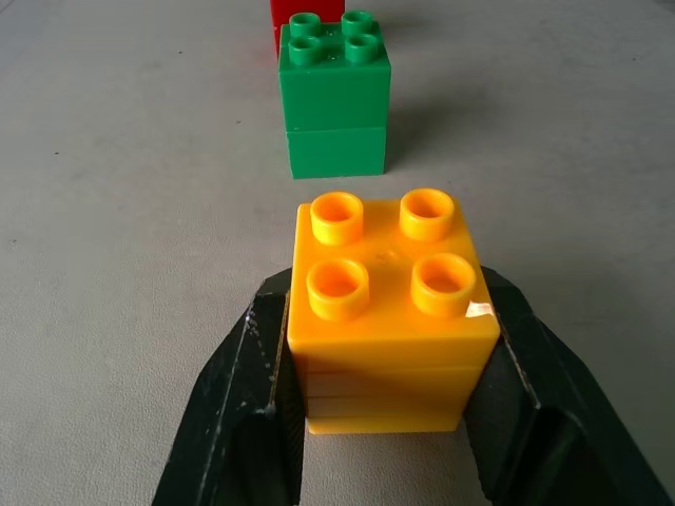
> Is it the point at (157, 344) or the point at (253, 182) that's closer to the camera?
the point at (157, 344)
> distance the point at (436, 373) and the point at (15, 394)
10.2 cm
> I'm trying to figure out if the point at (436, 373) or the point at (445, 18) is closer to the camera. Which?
the point at (436, 373)
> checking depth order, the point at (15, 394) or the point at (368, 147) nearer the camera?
the point at (15, 394)
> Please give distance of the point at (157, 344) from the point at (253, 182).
6.3 cm
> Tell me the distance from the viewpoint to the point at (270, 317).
7.2 cm
